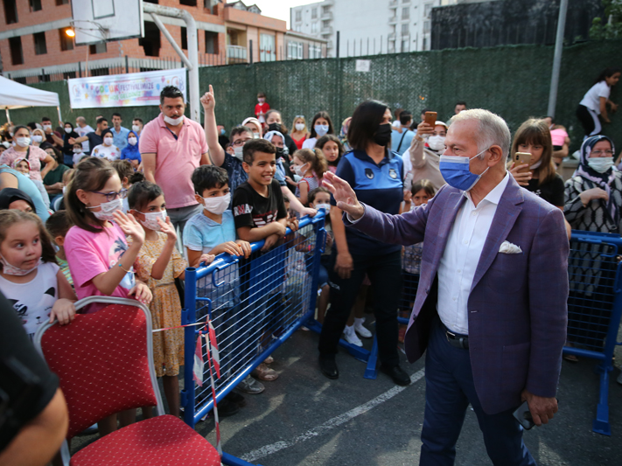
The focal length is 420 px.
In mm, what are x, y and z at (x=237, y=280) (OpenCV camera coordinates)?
(-486, 312, 2783)

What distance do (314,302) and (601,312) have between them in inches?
94.8

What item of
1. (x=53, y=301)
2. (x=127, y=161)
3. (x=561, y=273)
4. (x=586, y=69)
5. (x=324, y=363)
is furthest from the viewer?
(x=586, y=69)

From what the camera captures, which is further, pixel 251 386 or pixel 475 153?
pixel 251 386

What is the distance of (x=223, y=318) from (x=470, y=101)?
8.68 metres

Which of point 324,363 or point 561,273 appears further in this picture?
point 324,363

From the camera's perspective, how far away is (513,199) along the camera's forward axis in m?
1.85

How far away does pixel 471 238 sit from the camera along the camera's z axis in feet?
6.43

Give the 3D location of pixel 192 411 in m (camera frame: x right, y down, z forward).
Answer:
(-0.69, 1.03, 2.43)

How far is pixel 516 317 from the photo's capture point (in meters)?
1.88

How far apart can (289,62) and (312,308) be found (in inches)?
364

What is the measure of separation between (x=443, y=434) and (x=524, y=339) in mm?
625

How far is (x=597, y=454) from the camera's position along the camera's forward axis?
2.75 meters

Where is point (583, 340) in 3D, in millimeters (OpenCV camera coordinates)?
(2387, 942, 3791)

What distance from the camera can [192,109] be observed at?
25.1 ft

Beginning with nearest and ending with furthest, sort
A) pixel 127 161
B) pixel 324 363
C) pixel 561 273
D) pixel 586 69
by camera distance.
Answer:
1. pixel 561 273
2. pixel 324 363
3. pixel 127 161
4. pixel 586 69

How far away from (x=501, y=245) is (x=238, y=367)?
6.62 ft

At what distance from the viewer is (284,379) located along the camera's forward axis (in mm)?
3520

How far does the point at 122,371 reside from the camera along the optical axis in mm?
1936

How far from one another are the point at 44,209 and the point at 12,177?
419mm

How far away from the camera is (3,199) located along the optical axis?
3129 millimetres

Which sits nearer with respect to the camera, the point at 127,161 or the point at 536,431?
the point at 536,431

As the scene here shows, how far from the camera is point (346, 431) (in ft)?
9.51
